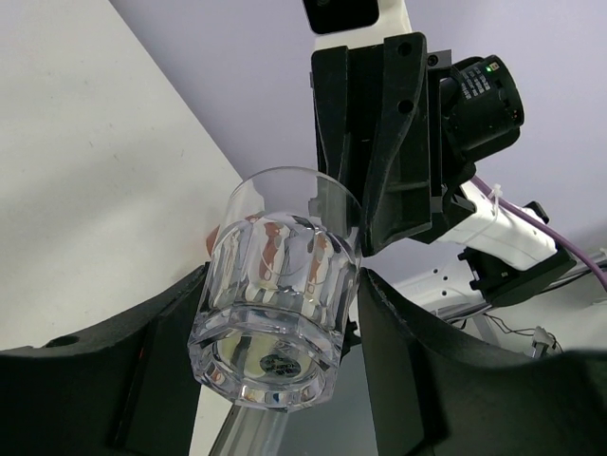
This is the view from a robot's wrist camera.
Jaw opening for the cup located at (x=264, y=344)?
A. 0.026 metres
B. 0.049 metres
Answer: B
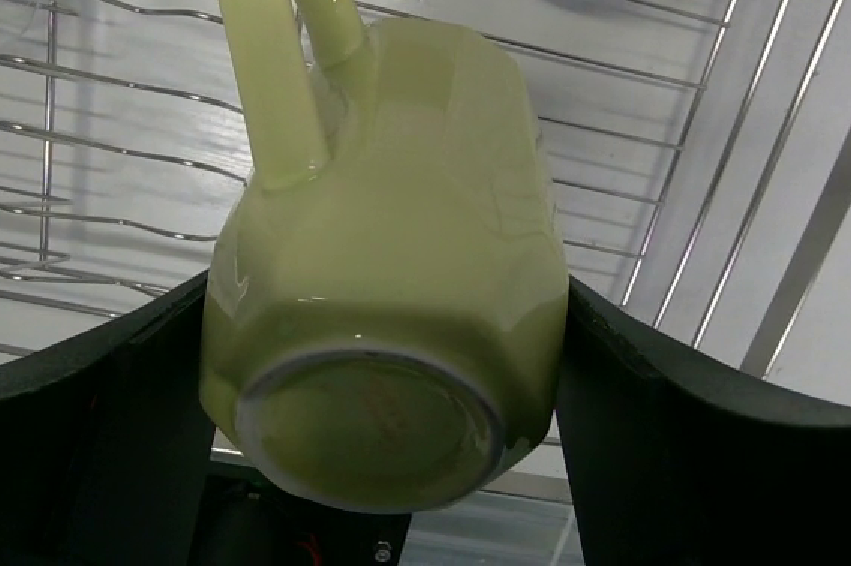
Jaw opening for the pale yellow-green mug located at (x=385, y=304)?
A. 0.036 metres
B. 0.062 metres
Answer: B
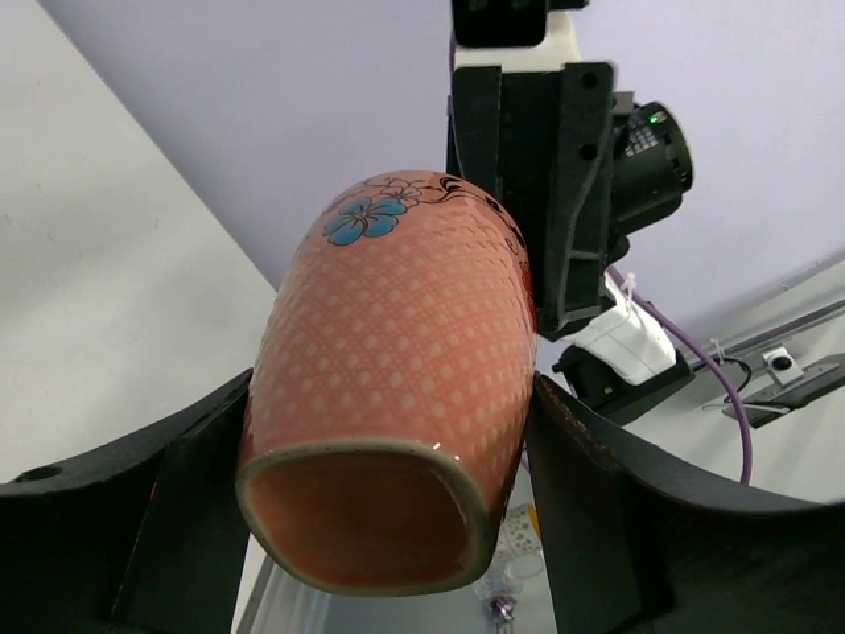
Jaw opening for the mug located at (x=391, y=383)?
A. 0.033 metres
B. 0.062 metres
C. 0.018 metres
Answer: B
